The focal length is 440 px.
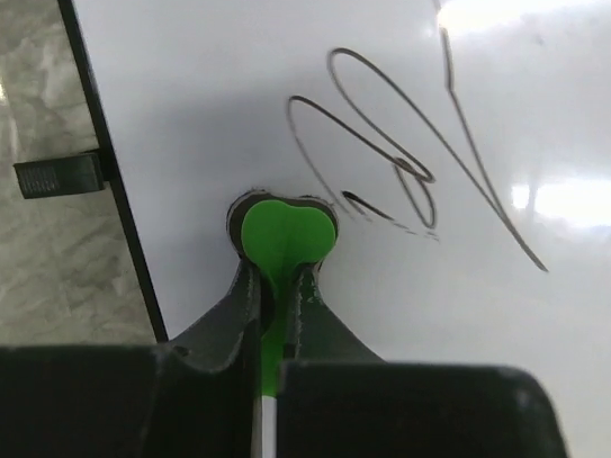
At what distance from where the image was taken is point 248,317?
0.096 m

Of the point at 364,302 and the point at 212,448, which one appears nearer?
the point at 212,448

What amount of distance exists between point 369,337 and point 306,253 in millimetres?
51

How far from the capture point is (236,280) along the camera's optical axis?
0.120 metres

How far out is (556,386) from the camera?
0.157 meters

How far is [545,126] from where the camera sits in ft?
0.435

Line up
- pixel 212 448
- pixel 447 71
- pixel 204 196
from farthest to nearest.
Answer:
1. pixel 204 196
2. pixel 447 71
3. pixel 212 448

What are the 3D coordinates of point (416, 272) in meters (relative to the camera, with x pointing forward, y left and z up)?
(0.154, -0.039, -0.015)

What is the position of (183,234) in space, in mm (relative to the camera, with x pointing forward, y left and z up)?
(159, 44, -2)

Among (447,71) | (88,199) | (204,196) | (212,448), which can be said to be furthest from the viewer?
(88,199)

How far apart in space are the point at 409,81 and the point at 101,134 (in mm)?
120

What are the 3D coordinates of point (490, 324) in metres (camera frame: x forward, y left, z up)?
(0.155, -0.065, -0.034)

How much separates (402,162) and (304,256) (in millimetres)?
44

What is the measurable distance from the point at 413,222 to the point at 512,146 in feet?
0.126

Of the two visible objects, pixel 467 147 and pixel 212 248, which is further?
pixel 212 248

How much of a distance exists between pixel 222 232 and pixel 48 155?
0.251ft

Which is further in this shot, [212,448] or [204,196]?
[204,196]

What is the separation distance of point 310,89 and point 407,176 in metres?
0.042

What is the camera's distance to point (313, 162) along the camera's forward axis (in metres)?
0.146

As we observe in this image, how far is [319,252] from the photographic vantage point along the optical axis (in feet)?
0.443

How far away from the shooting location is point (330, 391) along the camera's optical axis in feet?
0.108

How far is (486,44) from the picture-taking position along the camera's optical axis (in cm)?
12.5

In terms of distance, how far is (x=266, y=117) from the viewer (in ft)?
0.470
